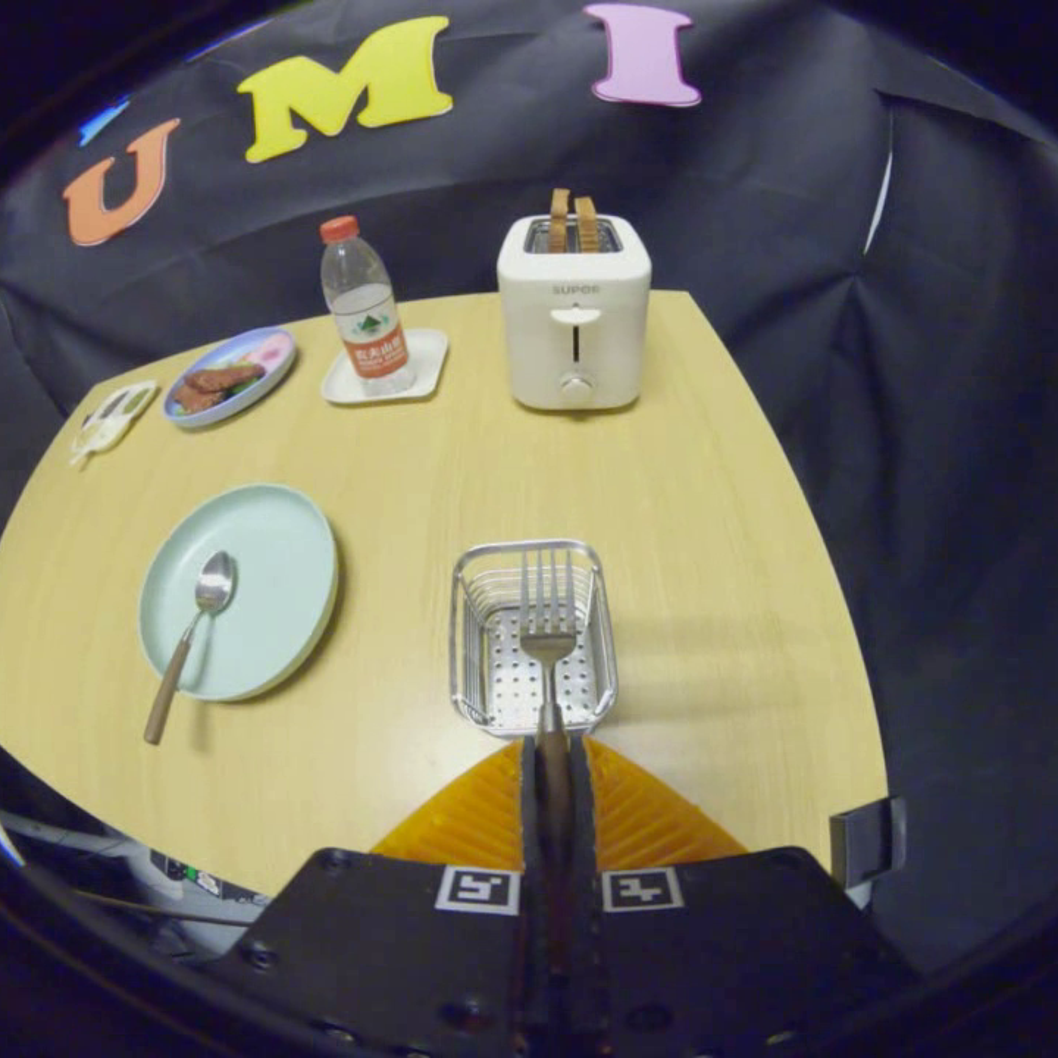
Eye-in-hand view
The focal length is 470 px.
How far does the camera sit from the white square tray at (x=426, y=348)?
50.3 cm

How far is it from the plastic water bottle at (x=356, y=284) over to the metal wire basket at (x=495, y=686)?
39.2 cm

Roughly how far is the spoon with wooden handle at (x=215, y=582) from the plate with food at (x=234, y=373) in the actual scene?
34.8 cm

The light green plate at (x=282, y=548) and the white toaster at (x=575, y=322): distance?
31.2 cm

